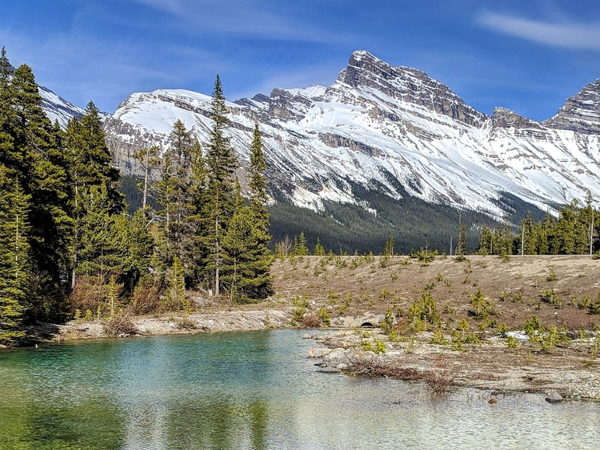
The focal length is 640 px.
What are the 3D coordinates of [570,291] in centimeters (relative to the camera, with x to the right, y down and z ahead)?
(3059, 745, 6832)

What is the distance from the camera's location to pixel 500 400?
100 feet

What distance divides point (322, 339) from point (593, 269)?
37133mm

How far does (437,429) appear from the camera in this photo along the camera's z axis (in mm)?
25445

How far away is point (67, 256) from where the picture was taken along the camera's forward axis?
6968 centimetres

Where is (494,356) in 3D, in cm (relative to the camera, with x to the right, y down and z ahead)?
(1413, 950, 4423)

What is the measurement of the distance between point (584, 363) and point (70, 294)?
160ft

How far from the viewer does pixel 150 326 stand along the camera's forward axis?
2546 inches

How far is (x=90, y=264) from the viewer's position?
68529 millimetres

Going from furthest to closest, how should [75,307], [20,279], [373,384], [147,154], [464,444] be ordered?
[147,154] → [75,307] → [20,279] → [373,384] → [464,444]

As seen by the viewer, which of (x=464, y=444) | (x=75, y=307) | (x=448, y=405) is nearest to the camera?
(x=464, y=444)

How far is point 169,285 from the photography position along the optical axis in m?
78.7

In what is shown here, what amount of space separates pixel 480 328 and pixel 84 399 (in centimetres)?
3971

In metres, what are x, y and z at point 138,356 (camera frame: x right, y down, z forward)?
(-11.75, 9.87, 48.45)

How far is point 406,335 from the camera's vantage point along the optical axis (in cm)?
5772

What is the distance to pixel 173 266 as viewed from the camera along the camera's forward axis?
3183 inches

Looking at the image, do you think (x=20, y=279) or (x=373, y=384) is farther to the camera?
(x=20, y=279)

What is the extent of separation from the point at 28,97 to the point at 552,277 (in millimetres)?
59057

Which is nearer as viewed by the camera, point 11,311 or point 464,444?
point 464,444

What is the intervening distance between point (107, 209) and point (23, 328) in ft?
69.0

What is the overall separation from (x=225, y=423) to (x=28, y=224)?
116 ft

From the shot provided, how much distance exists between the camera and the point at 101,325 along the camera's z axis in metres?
62.0

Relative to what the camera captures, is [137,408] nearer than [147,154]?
Yes
